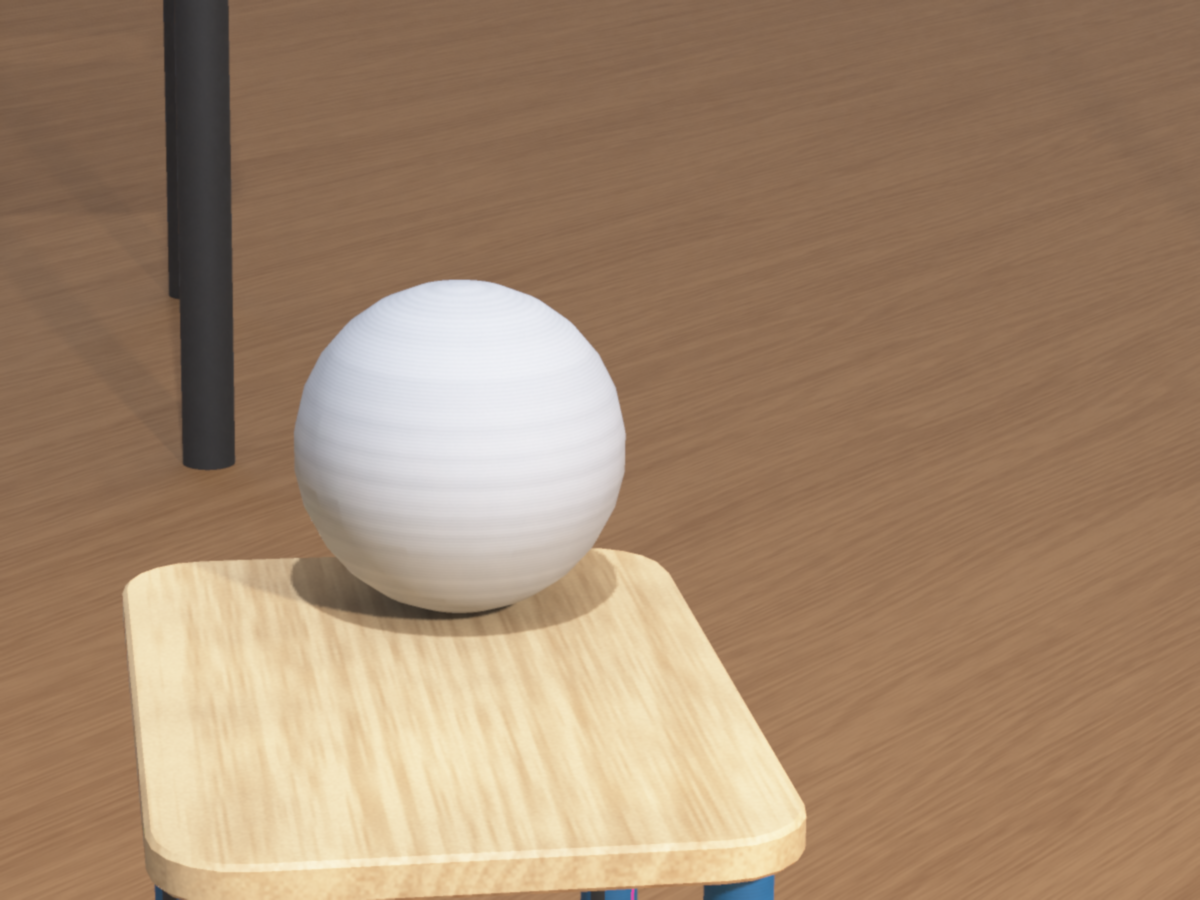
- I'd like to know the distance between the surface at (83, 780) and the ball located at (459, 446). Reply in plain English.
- Looks like 0.8 m.
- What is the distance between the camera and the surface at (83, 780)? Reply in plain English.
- The depth is 1.4 m.
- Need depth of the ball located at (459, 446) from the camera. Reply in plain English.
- It's 0.6 m away.
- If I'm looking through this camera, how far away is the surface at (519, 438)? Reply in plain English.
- Looks like 0.6 m.
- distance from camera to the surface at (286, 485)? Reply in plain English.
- Roughly 1.8 m from the viewpoint.
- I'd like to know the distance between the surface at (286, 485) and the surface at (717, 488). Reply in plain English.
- Estimated: 0.2 m.
